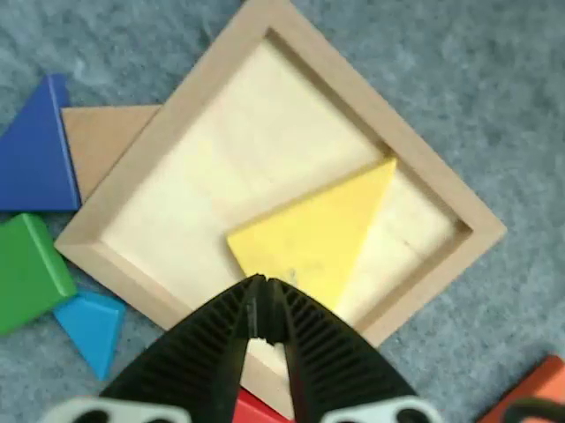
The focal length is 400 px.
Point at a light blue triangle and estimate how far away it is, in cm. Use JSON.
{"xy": [89, 322], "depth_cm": 16.0}
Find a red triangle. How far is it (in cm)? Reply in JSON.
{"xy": [257, 410], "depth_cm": 17.1}
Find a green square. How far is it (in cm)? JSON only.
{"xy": [31, 274], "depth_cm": 14.8}
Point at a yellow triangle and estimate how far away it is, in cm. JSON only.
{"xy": [322, 233], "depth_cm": 15.0}
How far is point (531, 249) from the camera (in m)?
0.16
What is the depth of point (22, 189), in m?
0.14
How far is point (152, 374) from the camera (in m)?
0.08
